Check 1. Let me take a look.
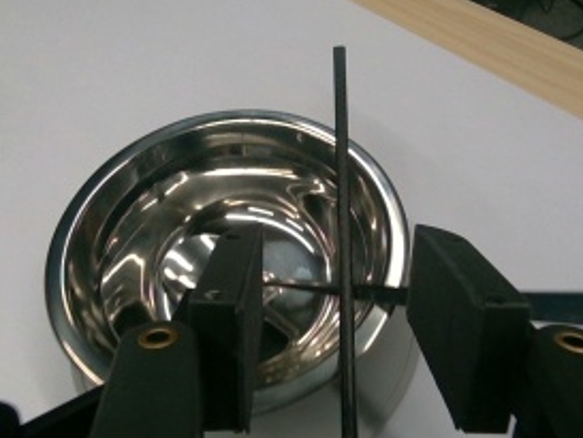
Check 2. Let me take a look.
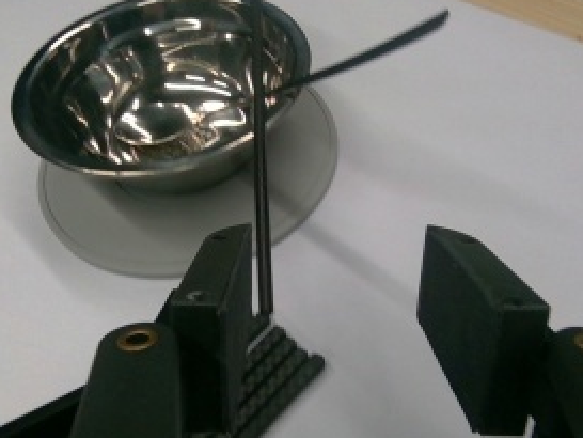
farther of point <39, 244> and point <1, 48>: point <1, 48>
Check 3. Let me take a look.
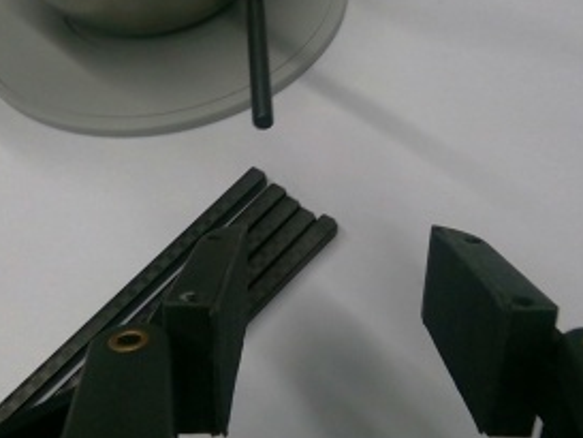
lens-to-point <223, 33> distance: 184 mm
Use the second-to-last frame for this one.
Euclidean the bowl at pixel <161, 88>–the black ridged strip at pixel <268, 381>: 174 mm
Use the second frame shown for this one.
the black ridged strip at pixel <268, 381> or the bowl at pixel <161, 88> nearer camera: the black ridged strip
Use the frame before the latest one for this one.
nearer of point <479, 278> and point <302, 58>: point <479, 278>
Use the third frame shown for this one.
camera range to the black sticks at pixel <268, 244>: 139 mm
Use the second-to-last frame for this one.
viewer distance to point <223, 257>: 84 mm
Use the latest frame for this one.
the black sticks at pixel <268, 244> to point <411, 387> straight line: 56 mm
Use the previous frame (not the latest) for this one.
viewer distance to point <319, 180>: 234 mm
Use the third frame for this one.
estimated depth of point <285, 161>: 159 mm
